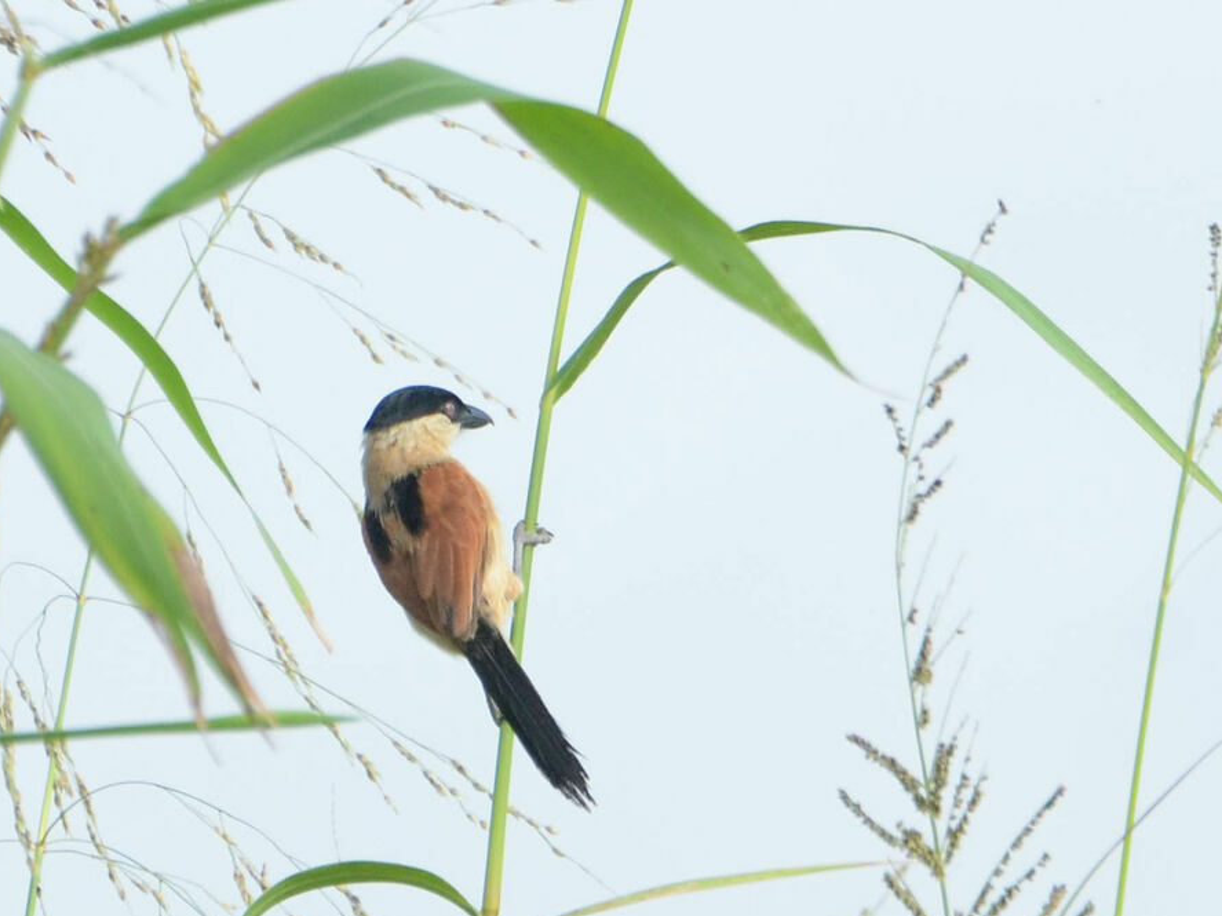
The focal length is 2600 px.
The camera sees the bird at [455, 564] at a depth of 882 mm.
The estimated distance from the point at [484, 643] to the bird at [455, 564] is 33 mm.
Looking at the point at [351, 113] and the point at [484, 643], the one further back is the point at [484, 643].
